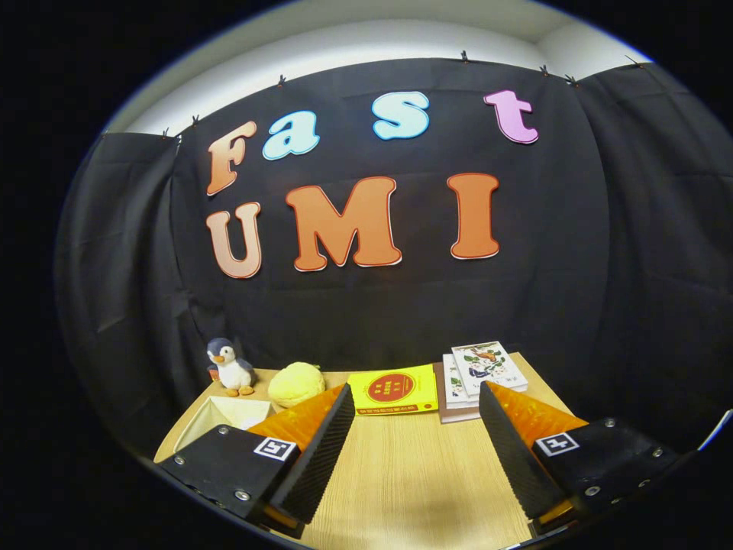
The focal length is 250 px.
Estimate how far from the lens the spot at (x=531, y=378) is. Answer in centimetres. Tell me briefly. The estimated depth of the spot at (x=531, y=378) from the camera is 54.4 cm.
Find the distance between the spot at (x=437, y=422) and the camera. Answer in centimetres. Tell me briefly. The spot at (x=437, y=422) sits 48.5 cm from the camera.
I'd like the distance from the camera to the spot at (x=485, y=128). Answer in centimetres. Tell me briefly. The range from the camera to the spot at (x=485, y=128) is 60.9 cm.
